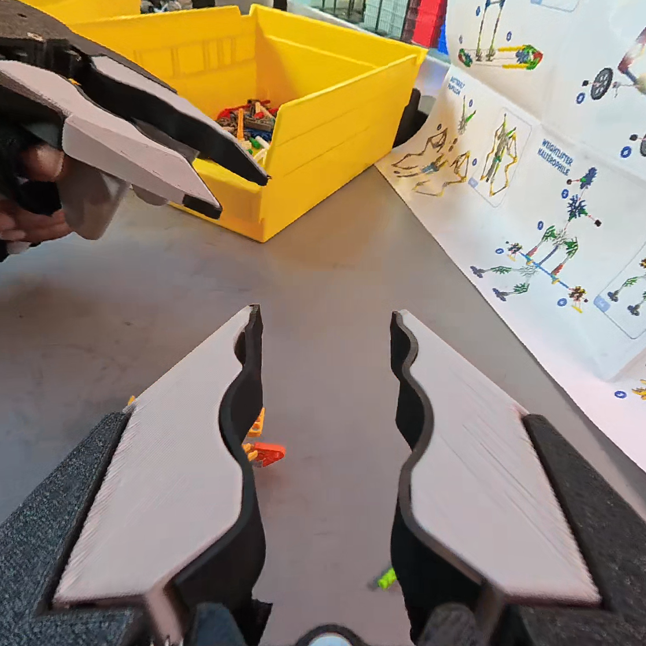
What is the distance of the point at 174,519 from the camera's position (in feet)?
0.23

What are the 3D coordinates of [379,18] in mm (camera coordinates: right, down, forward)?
(588, -3142, 5202)

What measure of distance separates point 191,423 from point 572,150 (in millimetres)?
357

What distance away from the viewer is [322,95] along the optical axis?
33.7 centimetres

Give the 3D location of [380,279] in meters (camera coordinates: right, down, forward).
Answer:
(0.043, -0.031, 0.355)

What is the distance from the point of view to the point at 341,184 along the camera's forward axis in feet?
1.50

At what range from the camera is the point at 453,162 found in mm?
494

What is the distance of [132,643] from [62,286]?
0.29 metres

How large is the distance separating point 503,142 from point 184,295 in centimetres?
30.9

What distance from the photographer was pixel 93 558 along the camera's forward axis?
0.06 meters

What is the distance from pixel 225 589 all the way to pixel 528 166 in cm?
41.0

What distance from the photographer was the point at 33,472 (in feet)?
0.66

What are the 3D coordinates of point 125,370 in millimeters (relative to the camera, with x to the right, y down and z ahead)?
(-107, 27, 253)

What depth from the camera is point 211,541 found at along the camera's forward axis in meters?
0.07

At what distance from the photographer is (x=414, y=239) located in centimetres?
41.0

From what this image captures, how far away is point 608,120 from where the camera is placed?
32.1cm
